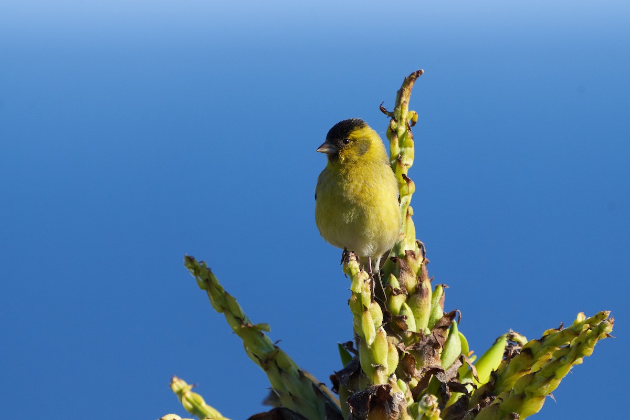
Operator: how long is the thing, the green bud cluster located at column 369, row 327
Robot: 6.8 centimeters.
